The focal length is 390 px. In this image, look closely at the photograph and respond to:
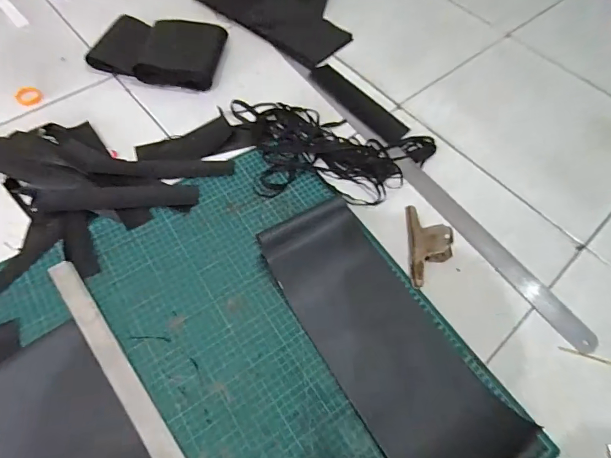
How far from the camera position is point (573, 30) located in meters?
1.076

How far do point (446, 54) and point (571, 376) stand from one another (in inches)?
28.41

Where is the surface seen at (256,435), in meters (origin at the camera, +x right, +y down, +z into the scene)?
(-0.059, 0.244, 0.469)

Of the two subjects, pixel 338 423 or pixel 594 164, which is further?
pixel 594 164

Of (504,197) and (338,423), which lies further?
(504,197)

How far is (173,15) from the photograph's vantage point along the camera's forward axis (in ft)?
2.773

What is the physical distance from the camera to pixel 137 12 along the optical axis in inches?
33.25

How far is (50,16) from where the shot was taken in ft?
2.609

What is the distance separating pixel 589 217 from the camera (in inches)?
27.52

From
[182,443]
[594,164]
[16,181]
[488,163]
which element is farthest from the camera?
[488,163]

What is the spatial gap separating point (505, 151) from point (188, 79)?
668mm

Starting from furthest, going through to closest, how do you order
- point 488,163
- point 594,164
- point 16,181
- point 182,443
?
point 488,163 > point 594,164 > point 16,181 > point 182,443

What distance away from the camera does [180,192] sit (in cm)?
62.1

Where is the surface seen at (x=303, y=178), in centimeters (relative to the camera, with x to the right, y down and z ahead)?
(-0.4, -8.6, 66.0)

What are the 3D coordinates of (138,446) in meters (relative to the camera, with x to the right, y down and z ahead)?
(-0.191, 0.248, 0.446)

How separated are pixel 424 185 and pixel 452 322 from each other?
230 millimetres

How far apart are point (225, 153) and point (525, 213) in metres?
0.517

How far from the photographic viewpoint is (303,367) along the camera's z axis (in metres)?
0.511

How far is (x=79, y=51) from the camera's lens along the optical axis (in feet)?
2.502

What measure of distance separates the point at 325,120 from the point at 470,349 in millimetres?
457

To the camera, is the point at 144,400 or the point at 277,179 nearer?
the point at 144,400

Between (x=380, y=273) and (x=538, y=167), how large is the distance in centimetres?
45.0

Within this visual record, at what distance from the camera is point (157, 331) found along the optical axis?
51.4 centimetres
